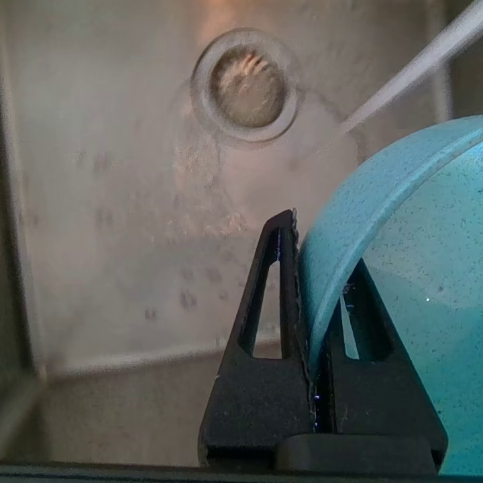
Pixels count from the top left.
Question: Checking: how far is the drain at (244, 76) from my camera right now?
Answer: approximately 44.6 cm

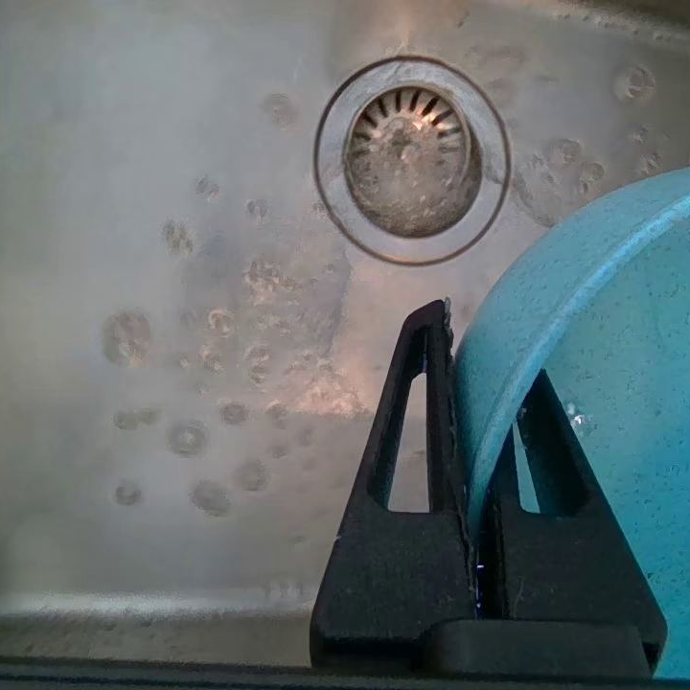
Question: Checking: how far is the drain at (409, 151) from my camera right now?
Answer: approximately 34.8 cm

